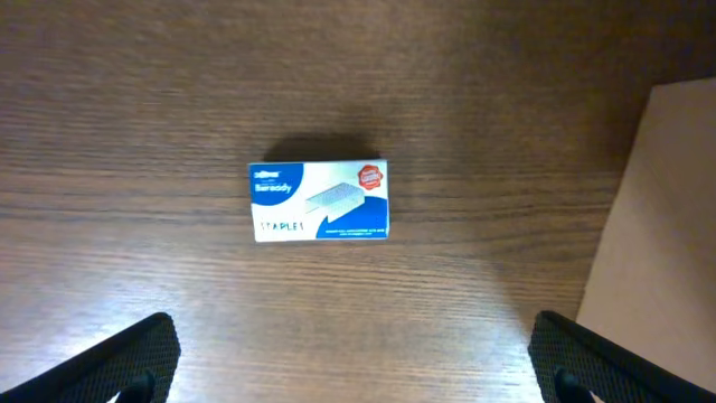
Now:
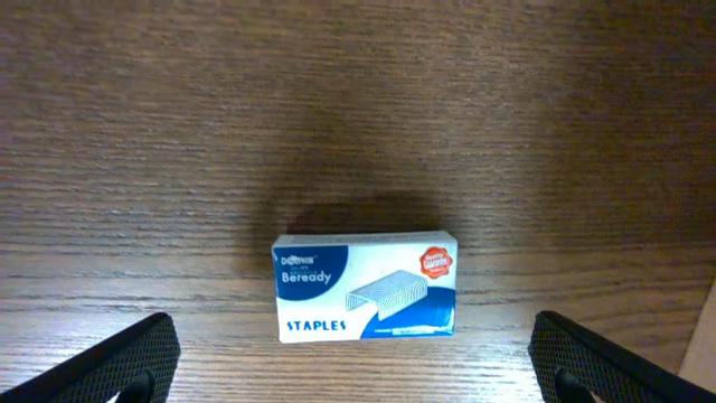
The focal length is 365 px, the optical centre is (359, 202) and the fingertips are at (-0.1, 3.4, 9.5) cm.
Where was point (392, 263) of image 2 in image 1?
[337, 177]
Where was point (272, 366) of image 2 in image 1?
[254, 269]
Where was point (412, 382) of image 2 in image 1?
[364, 285]
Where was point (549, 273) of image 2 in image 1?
[473, 197]
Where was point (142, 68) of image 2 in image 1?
[155, 35]
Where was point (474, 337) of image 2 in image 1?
[414, 249]
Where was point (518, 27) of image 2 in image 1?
out of view
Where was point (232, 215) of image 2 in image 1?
[222, 147]
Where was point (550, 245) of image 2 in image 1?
[473, 173]
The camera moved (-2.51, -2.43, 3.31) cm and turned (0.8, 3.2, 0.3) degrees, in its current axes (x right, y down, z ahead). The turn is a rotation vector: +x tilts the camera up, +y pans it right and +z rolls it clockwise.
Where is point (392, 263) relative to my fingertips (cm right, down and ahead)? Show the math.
In image 1: (337, 177)
Lens distortion: small
Corrected for the turn = (337, 177) rotated by (-0.8, -3.2, -0.3) degrees = (316, 182)
Parallax in y = 182 − 263 = -81 px
Pixels from centre = 182 − 202 = -20 px
Depth = (focal length × move down − pixels from centre × move ahead) ÷ parallax = (365 × (-2.43) − (-20) × 3.31) ÷ (-81) = (-886.95 − (-66.2)) ÷ (-81) = -820.75 ÷ (-81) = 10.1 cm
Right of the camera = (x − centre x) × depth ÷ focal length = (392 − 359) × 10.1 ÷ 365 = 0.9 cm
Down from the camera = (y − centre y) × depth ÷ focal length = (263 − 202) × 10.1 ÷ 365 = 1.7 cm
From the fingertips = (right, down, depth) − fingertips = (0.9, 1.7, 10.1) − (-0.1, 3.4, 9.5) = (1.0, -1.7, 0.6) cm
Is that point where the fingertips would close? maybe
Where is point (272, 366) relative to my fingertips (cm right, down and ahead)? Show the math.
In image 1: (254, 269)
Lens distortion: small
Corrected for the turn = (254, 269) rotated by (-0.8, -3.2, -0.3) degrees = (232, 276)
Parallax in y = 276 − 366 = -90 px
Pixels from centre = 276 − 202 = 74 px
Depth = (focal length × move down − pixels from centre × move ahead) ÷ parallax = (365 × (-2.43) − 74 × 3.31) ÷ (-90) = (-886.95 − 244.94) ÷ (-90) = -1131.89 ÷ (-90) = 12.6 cm
Right of the camera = (x − centre x) × depth ÷ focal length = (272 − 359) × 12.6 ÷ 365 = -3.0 cm
Down from the camera = (y − centre y) × depth ÷ focal length = (366 − 202) × 12.6 ÷ 365 = 5.7 cm
From the fingertips = (right, down, depth) − fingertips = (-3.0, 5.7, 12.6) − (-0.1, 3.4, 9.5) = (-2.9, 2.3, 3.1) cm
Is that point where the fingertips would close? no
